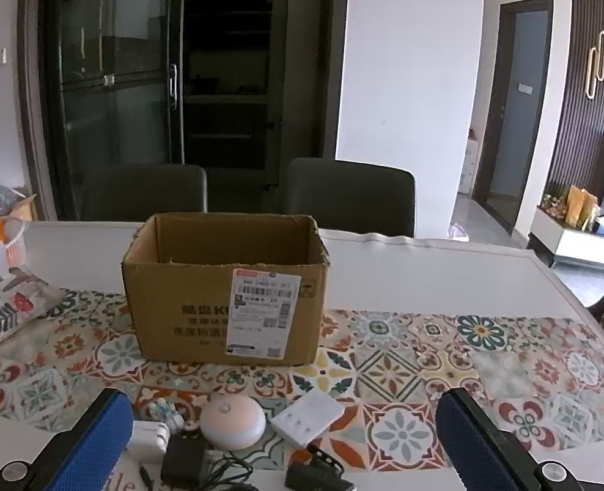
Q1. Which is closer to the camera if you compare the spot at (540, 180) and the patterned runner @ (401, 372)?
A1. patterned runner @ (401, 372)

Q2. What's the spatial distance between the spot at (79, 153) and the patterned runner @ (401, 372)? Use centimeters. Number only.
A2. 192.2

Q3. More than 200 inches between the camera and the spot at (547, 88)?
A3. no

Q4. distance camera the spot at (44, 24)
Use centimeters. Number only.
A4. 134.9

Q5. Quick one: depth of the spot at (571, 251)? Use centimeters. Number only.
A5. 223.0

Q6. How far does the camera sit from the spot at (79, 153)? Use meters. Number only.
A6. 1.715

